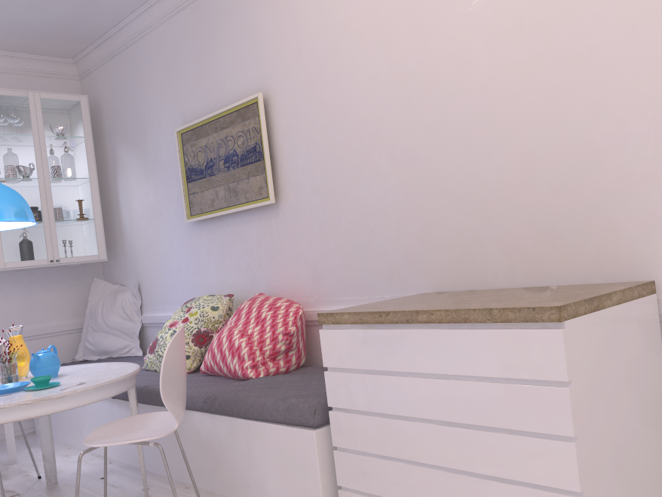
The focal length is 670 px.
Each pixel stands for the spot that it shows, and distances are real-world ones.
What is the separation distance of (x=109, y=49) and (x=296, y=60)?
2.27 m

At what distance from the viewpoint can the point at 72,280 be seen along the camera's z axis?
5.52 m

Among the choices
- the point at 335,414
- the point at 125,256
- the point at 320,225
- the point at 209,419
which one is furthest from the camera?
the point at 125,256

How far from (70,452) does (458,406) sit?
3144 mm

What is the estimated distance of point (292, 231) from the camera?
149 inches

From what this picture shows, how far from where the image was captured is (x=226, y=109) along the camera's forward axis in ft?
13.3

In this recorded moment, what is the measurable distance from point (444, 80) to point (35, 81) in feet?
12.7

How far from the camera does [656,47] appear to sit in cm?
226

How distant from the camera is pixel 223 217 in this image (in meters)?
4.29

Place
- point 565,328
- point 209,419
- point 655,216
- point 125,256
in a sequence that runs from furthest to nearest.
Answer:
point 125,256 → point 209,419 → point 655,216 → point 565,328

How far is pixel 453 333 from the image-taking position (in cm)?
211

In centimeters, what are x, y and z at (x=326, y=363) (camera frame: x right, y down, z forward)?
(-2, 44, 258)

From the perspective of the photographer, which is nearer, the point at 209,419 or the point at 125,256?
the point at 209,419

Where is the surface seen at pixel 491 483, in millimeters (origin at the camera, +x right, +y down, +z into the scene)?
(497, 728, 2047)

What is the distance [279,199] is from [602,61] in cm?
197

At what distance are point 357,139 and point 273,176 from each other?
0.71m

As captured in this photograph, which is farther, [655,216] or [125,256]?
[125,256]

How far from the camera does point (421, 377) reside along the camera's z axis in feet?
7.36

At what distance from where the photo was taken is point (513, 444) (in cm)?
198

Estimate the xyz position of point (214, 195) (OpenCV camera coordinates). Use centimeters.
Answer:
(-73, -33, 423)

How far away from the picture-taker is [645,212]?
2.32 m

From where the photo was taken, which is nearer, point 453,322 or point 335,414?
point 453,322

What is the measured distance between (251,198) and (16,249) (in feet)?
6.71
